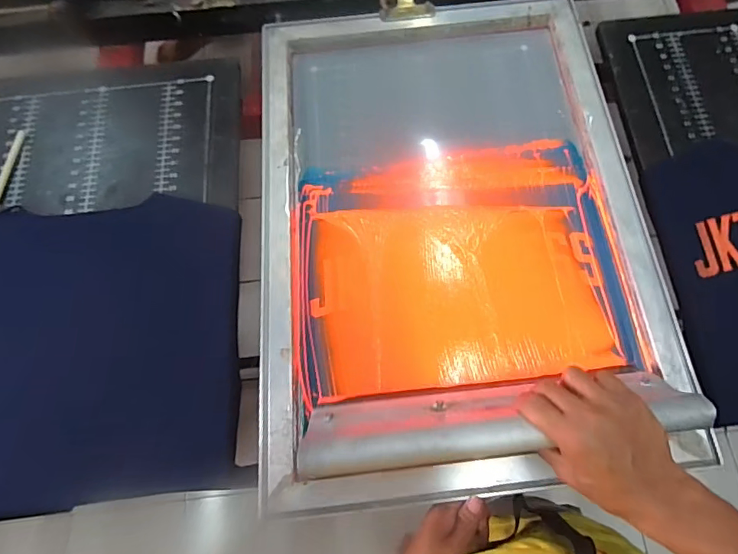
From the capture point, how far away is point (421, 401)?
17.52 inches

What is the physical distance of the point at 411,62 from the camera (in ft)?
2.20

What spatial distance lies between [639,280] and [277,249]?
1.403 ft

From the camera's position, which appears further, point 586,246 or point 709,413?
point 586,246

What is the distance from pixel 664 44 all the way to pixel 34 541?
1732mm

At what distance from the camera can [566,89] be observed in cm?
62.9

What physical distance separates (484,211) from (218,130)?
39.0 cm

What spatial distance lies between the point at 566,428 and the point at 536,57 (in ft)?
1.79

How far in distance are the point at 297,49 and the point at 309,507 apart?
62.1 cm

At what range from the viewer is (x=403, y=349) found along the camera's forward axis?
0.54 m

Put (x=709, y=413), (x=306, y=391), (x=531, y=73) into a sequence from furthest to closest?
(x=531, y=73) > (x=306, y=391) > (x=709, y=413)

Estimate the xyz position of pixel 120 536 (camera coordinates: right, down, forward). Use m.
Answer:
(-0.654, 0.689, 1.317)

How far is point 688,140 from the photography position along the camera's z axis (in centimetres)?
59.3

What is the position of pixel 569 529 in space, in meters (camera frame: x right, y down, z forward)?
(0.197, 0.247, 0.439)

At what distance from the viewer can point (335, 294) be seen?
0.57 metres

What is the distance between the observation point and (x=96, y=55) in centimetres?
75.9

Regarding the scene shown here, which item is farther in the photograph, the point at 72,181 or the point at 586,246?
the point at 72,181

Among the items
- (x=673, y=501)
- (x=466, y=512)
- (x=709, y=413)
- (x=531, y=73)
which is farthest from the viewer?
(x=531, y=73)

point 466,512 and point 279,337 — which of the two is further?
point 279,337

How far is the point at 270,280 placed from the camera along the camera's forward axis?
55.8 centimetres

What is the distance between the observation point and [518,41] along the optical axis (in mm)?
669

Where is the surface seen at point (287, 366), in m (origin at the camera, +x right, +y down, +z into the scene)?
(-0.088, 0.099, 0.522)

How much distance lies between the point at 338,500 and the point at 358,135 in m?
0.46
